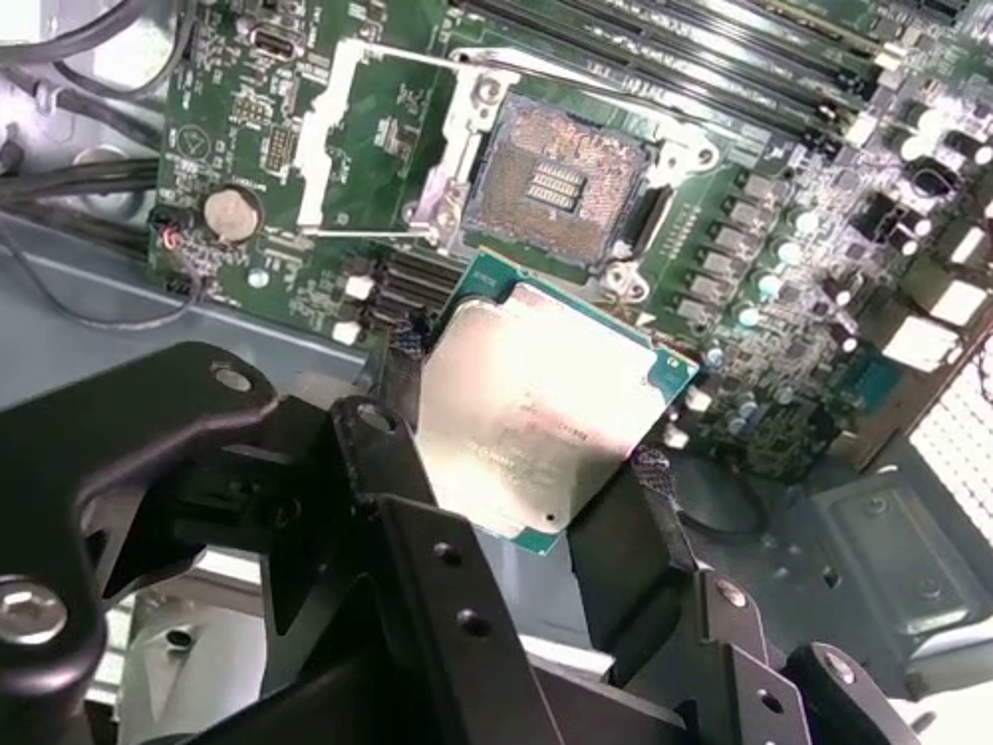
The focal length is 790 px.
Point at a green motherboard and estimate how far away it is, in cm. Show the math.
Position in the image: (719, 169)
Edge pixels: (155, 240), (940, 240)
Apparent size = 940 − 155 = 785 px
Physical size ≈ 29.6 cm
Depth = focal length × physical size / apparent size = 790 × 29.6 / 785 = 29.8 cm
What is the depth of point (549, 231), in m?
0.30
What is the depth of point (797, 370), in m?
0.34
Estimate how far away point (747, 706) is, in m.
0.09
